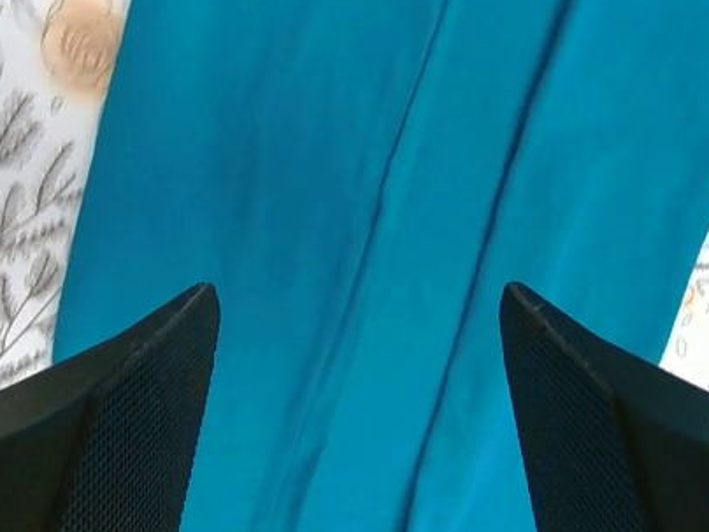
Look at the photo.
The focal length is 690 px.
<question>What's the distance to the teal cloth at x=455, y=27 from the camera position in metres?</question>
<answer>Around 0.242 meters.</answer>
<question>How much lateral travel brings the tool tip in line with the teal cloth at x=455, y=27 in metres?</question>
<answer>Roughly 0.033 meters right for the teal cloth at x=455, y=27.</answer>
